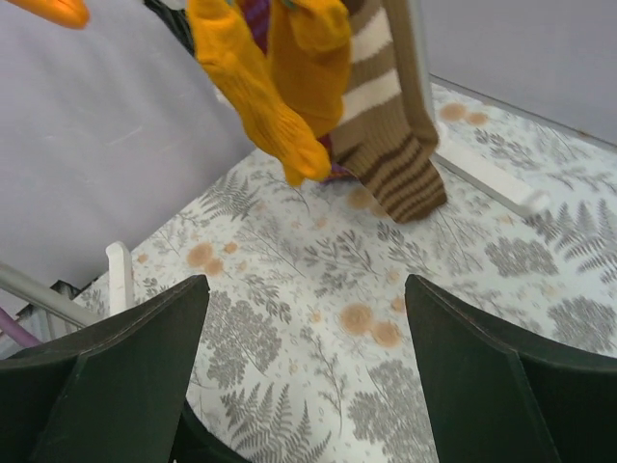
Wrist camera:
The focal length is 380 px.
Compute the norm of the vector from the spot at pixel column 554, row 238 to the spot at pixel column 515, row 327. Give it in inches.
About 15.8 inches
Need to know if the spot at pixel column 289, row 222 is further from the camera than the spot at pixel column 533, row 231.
Yep
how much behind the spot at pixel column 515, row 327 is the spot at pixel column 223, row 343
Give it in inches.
About 15.9 inches
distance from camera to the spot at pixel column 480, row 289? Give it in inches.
About 16.6 inches
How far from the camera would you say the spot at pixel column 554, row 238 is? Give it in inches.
About 16.7 inches
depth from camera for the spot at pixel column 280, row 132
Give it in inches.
About 8.7 inches
